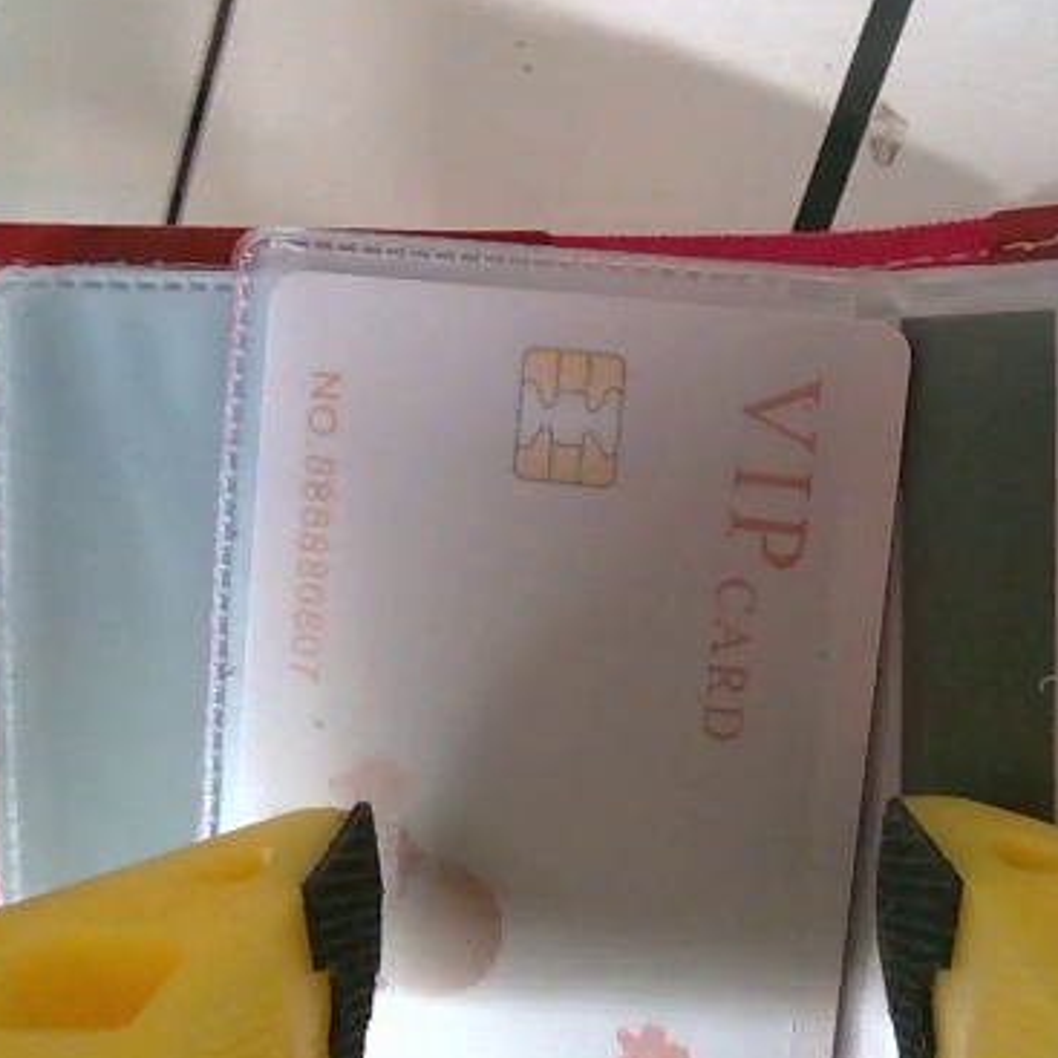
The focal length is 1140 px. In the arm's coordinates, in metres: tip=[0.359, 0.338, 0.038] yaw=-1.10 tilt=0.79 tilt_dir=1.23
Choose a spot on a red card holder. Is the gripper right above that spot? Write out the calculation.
Red card holder: pixel (59, 252)
Spot straight below the gripper: (640, 860)
Offset right in the picture: about -0.039 m
Offset up in the picture: about 0.053 m
Picture right, in the arm's axes = (cos(yaw), sin(yaw)) = (cos(-1.10), sin(-1.10)) = (0.454, -0.891)
Picture up, in the arm's axes = (-sin(yaw), cos(yaw)) = (0.891, 0.454)
Move = offset right * picture right + offset up * picture up = -0.039 * (0.454, -0.891) + 0.053 * (0.891, 0.454) = (0.030, 0.059) m
New position = tip + move = (0.359, 0.338) + (0.030, 0.059) = (0.389, 0.397) m
Distance to move = sqrt(0.030^2 + 0.059^2) = 0.066 m
Lined up (within 0.02 m)? 0.066 >= 0.02, so no
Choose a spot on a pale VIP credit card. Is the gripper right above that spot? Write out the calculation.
Pale VIP credit card: pixel (549, 693)
Spot straight below the gripper: (640, 860)
Offset right in the picture: about -0.005 m
Offset up in the picture: about 0.014 m
Picture right, in the arm's axes = (cos(yaw), sin(yaw)) = (cos(-1.10), sin(-1.10)) = (0.454, -0.891)
Picture up, in the arm's axes = (-sin(yaw), cos(yaw)) = (0.891, 0.454)
Move = offset right * picture right + offset up * picture up = -0.005 * (0.454, -0.891) + 0.014 * (0.891, 0.454) = (0.010, 0.011) m
New position = tip + move = (0.359, 0.338) + (0.010, 0.011) = (0.369, 0.349) m
Distance to move = sqrt(0.010^2 + 0.011^2) = 0.015 m
Lined up (within 0.02 m)? 0.015 < 0.02, so yes
